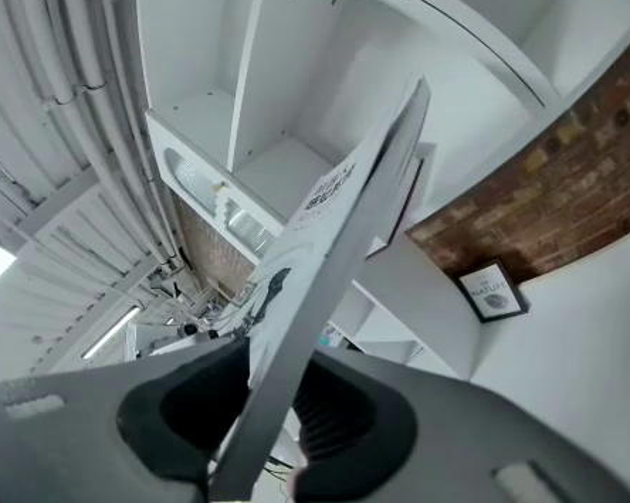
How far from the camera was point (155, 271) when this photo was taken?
3.081 meters

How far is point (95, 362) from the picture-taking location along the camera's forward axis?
104.23 inches

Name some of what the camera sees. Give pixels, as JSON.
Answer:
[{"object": "book", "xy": [329, 257]}]

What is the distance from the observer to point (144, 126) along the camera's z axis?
3.256 ft

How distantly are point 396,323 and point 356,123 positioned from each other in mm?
522

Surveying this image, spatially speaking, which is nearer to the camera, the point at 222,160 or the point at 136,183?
the point at 222,160

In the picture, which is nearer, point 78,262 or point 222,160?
point 222,160

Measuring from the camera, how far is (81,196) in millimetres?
920

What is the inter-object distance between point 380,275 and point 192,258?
3.290 m

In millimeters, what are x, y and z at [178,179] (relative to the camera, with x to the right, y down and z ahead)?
(-445, -240, 592)

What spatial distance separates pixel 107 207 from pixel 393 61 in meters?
2.390

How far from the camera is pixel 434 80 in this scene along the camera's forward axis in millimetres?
314

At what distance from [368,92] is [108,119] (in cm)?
124.1

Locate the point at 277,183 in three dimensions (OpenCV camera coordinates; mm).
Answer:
(-83, -156, 472)

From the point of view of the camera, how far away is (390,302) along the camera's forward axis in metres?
0.483

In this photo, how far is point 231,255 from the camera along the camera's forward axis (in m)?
1.792

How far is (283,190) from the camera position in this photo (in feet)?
1.546

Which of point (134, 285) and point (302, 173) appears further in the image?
point (134, 285)
